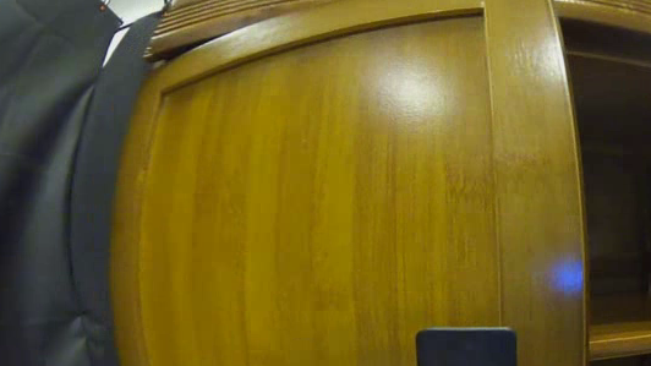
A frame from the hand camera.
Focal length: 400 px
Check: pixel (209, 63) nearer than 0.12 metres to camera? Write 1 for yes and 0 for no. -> 0
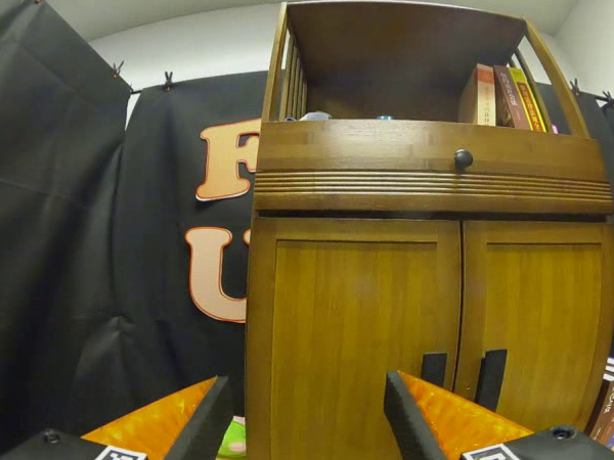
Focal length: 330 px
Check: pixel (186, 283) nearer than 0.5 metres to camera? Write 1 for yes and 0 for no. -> 0
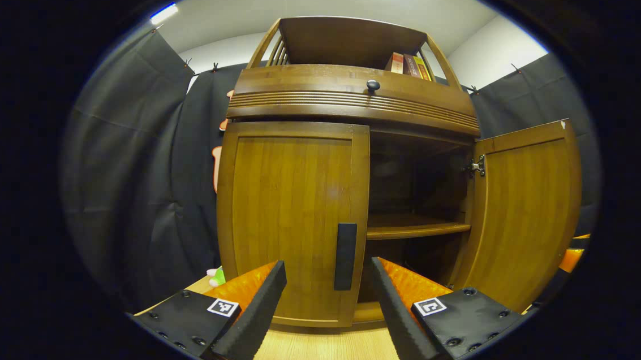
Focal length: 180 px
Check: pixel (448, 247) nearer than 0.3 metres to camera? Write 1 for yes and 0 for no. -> 0
